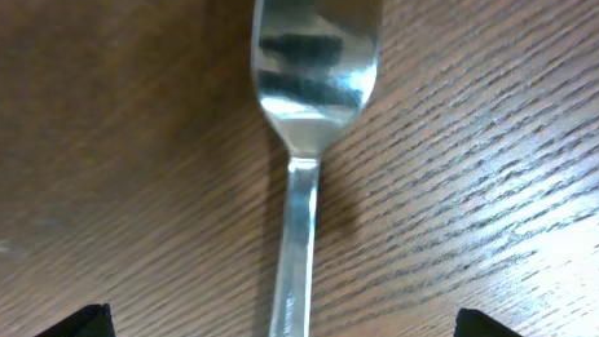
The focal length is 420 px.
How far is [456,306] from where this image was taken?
13.1 centimetres

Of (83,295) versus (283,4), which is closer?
(283,4)

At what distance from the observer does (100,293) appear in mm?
125

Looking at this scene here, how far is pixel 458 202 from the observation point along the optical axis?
120mm

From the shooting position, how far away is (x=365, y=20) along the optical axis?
9.6 centimetres

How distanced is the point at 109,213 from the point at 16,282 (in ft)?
0.129

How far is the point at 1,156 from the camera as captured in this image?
110mm

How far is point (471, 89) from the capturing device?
110 mm

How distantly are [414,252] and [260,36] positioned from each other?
0.076m

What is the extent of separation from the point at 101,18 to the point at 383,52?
0.070m

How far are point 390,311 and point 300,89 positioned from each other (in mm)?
77

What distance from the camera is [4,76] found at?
0.103 meters

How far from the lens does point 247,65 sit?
105mm

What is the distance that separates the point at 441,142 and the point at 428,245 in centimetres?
3.1

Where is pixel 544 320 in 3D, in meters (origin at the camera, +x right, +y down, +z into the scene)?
(0.077, 0.048, 0.135)

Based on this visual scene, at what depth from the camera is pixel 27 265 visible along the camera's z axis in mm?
121

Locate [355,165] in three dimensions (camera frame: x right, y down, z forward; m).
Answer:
(0.015, -0.001, 0.115)

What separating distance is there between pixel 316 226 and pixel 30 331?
9.8cm

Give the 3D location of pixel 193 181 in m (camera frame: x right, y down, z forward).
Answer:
(-0.029, 0.004, 0.114)

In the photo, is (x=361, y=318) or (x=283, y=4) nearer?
(x=283, y=4)
